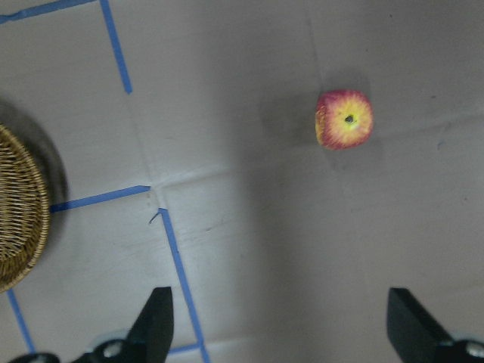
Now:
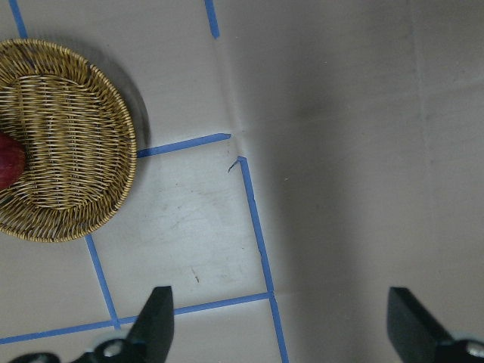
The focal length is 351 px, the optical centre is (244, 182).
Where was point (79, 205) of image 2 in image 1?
out of view
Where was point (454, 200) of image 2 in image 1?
[376, 246]
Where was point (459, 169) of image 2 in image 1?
[379, 216]
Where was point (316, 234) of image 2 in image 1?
[242, 283]
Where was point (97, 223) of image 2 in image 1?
[11, 280]
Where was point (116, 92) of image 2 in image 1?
[24, 149]
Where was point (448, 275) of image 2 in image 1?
[375, 320]
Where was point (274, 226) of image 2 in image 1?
[199, 276]
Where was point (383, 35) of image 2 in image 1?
[296, 88]
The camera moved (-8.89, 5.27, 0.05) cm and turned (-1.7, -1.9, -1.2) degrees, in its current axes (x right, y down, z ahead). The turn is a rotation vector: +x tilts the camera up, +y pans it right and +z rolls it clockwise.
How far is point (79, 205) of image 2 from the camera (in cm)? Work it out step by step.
Match in image 1: out of view, so can't triangulate
Depth ≈ 47.5 cm
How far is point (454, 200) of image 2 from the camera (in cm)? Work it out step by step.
Match in image 1: (376, 246)
Lens distortion: small
With the camera's turn undone = (376, 246) rotated by (1.7, 1.9, 1.2) degrees = (387, 239)
Parallax in x = 387 − 454 = -67 px
Pixels from centre = 387 − 244 = 143 px
Depth = (focal length × move right − pixels from centre × move ahead) / parallax = (351 × (-8.89) − 143 × 0.05) / (-67) = (-3120.39 − 7.15) / (-67) = -3127.54 / (-67) = 46.7 cm
